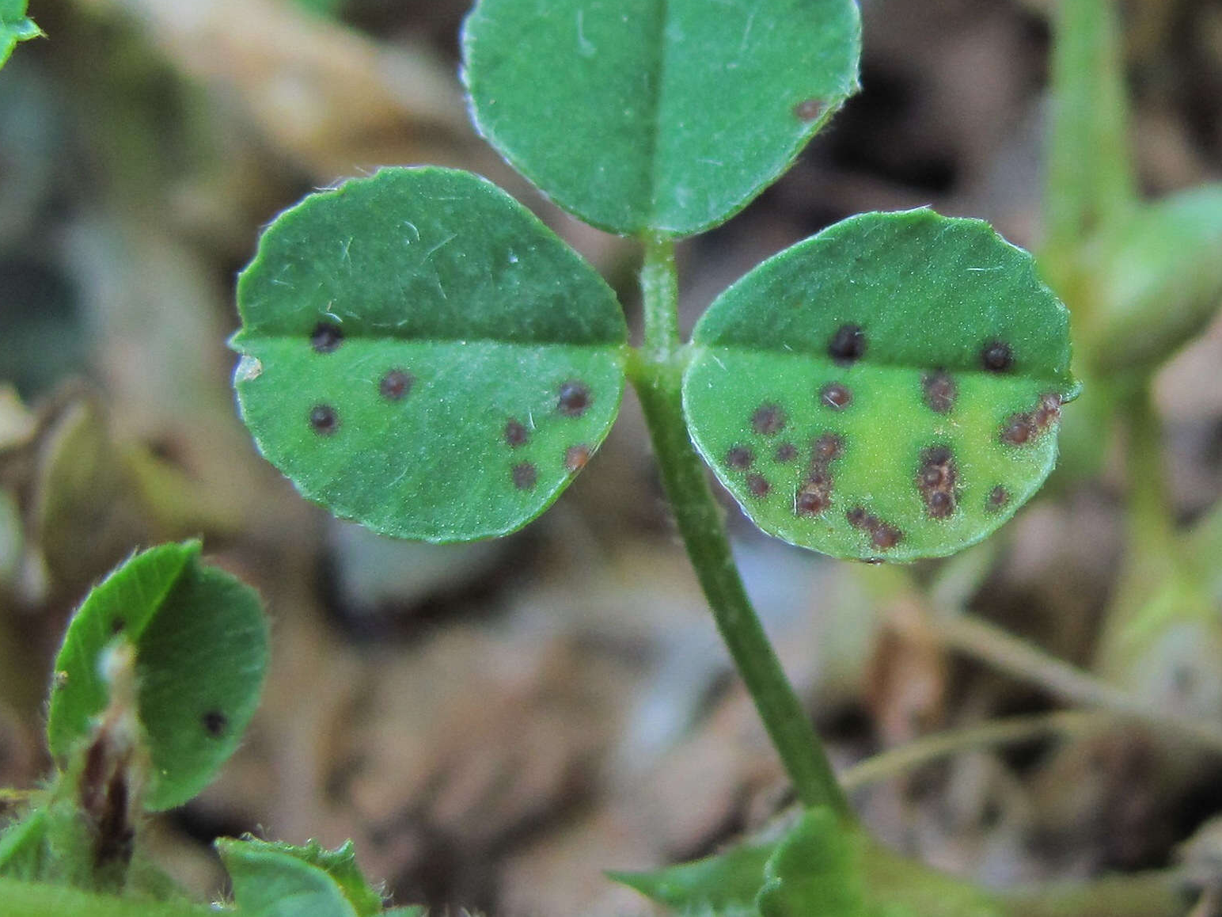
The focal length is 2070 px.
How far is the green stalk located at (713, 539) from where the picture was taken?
5.7 cm.

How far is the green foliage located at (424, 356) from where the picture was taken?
5.6 cm.

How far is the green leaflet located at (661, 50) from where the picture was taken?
6.1 cm.

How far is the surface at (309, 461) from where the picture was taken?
5.4 cm.

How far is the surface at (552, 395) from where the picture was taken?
5.6 cm.

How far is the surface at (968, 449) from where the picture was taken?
5.4 cm.

